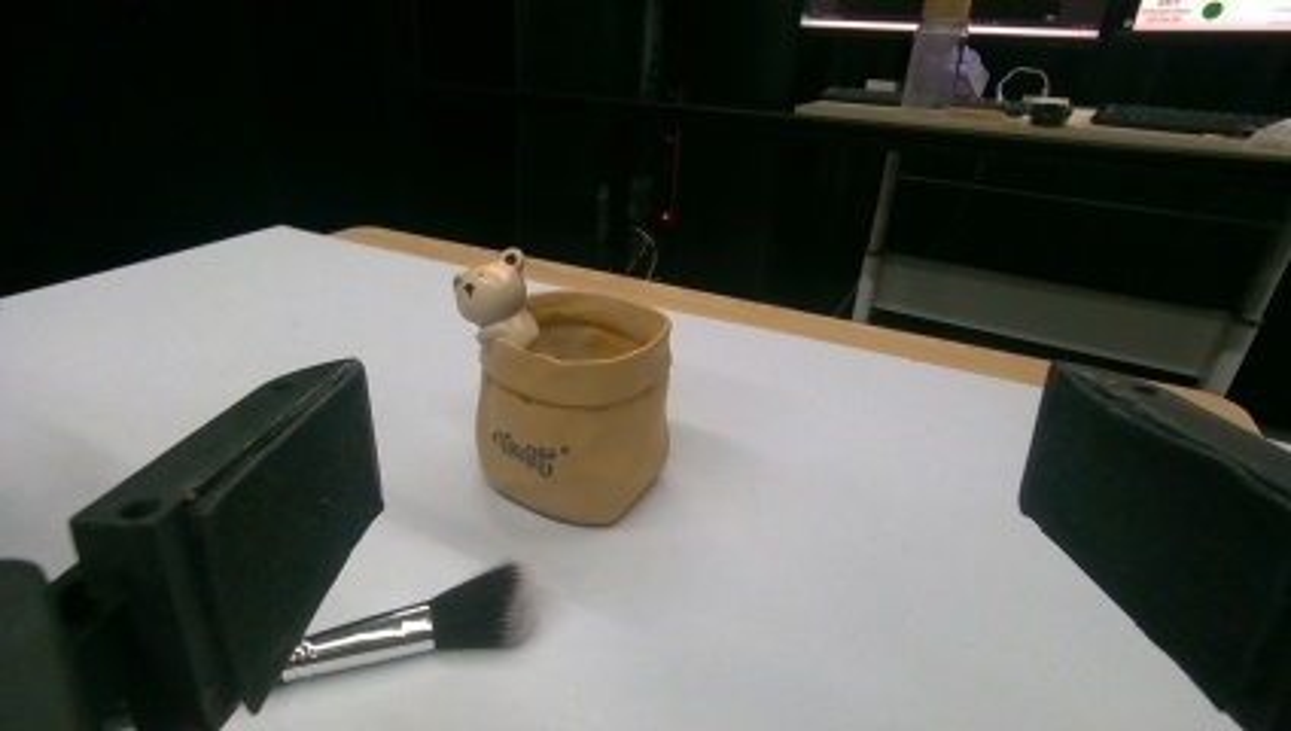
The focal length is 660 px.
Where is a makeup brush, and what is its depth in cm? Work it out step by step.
Location: (473, 616)
Opposite edges: (306, 678), (529, 597)
Apparent span = sqrt((529 - 306)**2 + (678 - 597)**2) = 237 px
True span ~ 7.3 cm
Distance = focal length * true span / apparent span = 660 * 7.3 / 237 = 20.3 cm
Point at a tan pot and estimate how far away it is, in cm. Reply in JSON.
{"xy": [570, 418], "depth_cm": 24.9}
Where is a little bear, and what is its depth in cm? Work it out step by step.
Location: (491, 290)
Opposite edges: (461, 308), (524, 295)
Apparent span = sqrt((524 - 461)**2 + (308 - 295)**2) = 64 px
True span ~ 2.4 cm
Distance = focal length * true span / apparent span = 660 * 2.4 / 64 = 24.8 cm
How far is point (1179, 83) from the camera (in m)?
1.475
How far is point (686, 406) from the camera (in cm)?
36.6
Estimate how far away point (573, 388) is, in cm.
24.2
